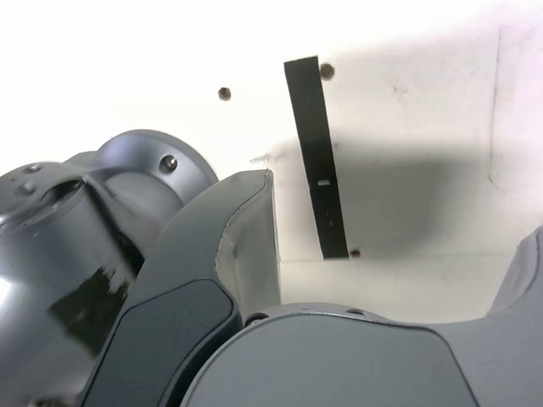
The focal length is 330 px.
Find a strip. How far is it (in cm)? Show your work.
Position in the image: (316, 158)
Endpoints: (303, 162), (333, 156)
Apparent size = √((333 − 303)² + (162 − 156)²) = 31 px
Physical size ≈ 2.0 cm
Distance = focal length × physical size / apparent size = 330 × 2.0 / 31 = 21.3 cm
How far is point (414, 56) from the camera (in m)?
0.18
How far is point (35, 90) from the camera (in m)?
0.23
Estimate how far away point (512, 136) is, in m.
0.19
